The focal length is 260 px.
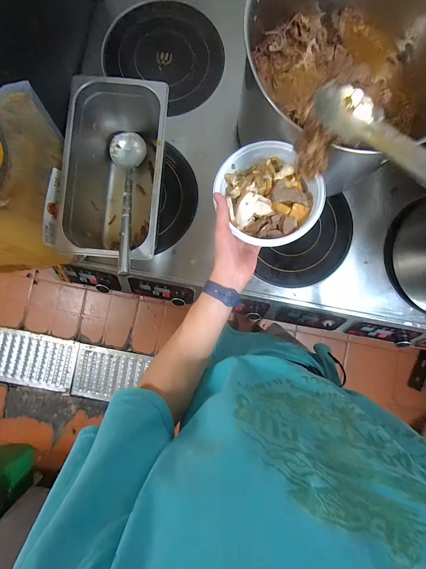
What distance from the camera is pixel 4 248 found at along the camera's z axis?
422mm

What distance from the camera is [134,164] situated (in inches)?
23.15

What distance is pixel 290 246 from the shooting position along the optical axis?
0.594 m

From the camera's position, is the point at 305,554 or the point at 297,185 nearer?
the point at 305,554

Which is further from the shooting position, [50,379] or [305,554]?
[50,379]

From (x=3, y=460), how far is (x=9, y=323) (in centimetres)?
67.3

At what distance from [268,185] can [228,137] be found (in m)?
0.365

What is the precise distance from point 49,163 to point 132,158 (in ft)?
0.567

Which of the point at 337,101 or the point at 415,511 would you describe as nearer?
the point at 415,511

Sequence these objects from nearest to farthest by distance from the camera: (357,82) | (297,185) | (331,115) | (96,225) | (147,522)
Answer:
(147,522) < (357,82) < (331,115) < (297,185) < (96,225)

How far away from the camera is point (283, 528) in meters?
0.172

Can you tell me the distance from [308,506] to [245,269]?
0.931ft

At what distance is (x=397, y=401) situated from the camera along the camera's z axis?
54.34 inches

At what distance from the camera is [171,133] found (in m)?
0.671

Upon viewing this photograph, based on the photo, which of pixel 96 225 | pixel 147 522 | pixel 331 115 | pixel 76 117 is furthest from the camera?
pixel 96 225

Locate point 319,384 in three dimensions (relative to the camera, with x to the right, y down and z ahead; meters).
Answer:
(0.141, 0.133, 0.342)

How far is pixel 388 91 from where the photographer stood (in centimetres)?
49.7

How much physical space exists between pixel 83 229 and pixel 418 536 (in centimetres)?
60.7

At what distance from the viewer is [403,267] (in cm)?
55.7

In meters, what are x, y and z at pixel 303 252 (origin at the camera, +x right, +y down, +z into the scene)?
(0.210, -0.075, 0.599)

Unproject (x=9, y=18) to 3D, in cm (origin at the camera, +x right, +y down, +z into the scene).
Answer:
(-42.1, -55.1, 53.4)

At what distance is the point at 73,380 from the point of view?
57.01 inches

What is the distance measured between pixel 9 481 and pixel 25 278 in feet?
3.185
